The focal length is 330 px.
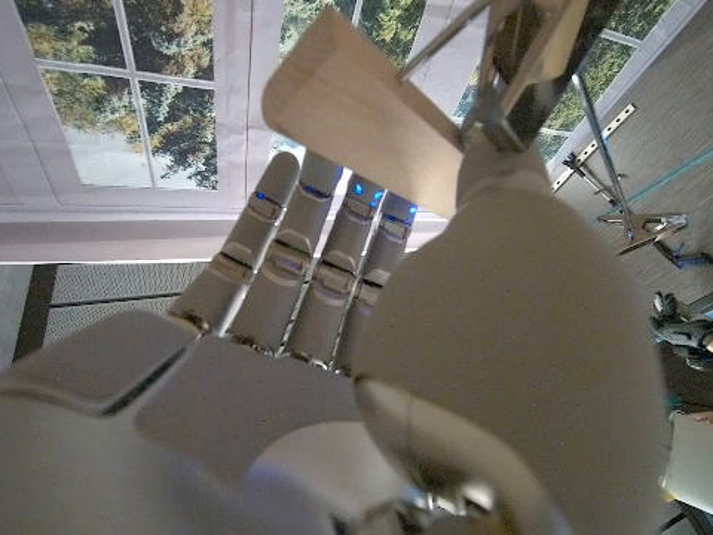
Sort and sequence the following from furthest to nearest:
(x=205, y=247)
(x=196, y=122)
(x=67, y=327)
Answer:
(x=67, y=327) > (x=205, y=247) > (x=196, y=122)

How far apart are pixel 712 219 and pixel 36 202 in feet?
7.448

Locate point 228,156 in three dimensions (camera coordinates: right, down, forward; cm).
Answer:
(-25.5, -20.1, 64.9)

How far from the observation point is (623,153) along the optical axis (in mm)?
1718

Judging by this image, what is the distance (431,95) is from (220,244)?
1.883 ft

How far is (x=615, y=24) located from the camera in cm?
71.6

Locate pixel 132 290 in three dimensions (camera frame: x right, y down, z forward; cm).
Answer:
(-98.8, 9.5, 141.1)

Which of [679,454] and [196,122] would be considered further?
[196,122]

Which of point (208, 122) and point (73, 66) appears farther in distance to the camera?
point (208, 122)

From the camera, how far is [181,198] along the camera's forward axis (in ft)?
2.232

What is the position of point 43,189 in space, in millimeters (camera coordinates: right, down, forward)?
(-571, -131, 582)

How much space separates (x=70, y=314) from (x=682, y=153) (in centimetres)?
266.5

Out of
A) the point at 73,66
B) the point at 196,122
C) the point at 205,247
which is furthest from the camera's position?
the point at 205,247

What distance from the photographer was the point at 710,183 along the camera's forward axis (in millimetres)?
1461

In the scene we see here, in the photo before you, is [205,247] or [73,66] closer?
[73,66]

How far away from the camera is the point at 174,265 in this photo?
1542mm

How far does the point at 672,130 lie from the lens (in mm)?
1546

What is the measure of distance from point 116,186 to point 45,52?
21.7 cm

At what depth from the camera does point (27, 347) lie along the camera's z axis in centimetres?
116.6

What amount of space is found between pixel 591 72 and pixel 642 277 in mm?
1312

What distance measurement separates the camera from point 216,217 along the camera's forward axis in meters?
0.746

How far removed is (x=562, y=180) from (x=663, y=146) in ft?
1.524

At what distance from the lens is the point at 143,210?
675mm
